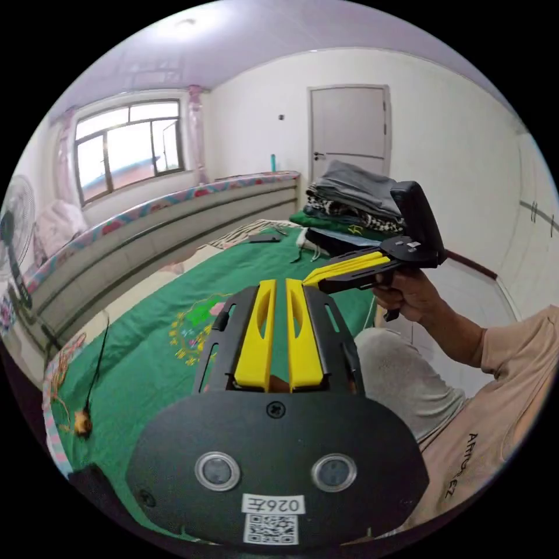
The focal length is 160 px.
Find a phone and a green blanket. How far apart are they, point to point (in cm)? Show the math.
Phone: pixel (253, 237), depth ~ 95.8 cm
Green blanket: pixel (152, 352), depth ~ 38.1 cm
Gap in the image plane ~ 53.9 cm
Depth gap = 95.8 - 38.1 = 57.7 cm
Distance = sqrt(gap in the image plane**2 + depth gap**2) = sqrt(53.9**2 + 57.7**2) = 79.0 cm
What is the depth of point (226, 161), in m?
2.803
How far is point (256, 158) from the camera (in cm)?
248.3
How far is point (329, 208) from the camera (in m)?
0.588
